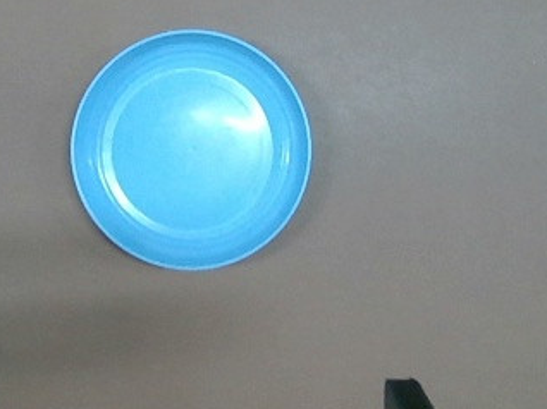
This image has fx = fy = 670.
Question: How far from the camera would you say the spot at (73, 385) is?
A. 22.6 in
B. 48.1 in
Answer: A.

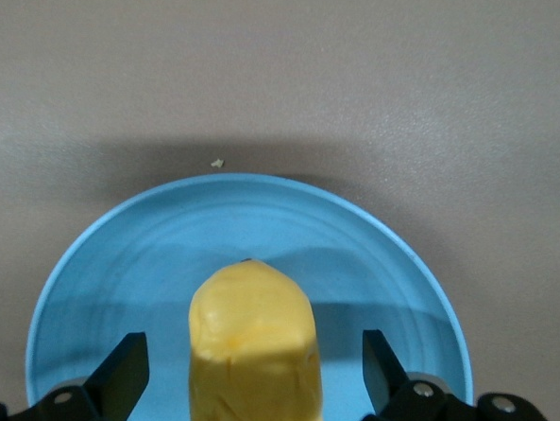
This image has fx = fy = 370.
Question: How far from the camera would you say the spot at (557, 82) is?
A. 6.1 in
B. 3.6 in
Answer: A.

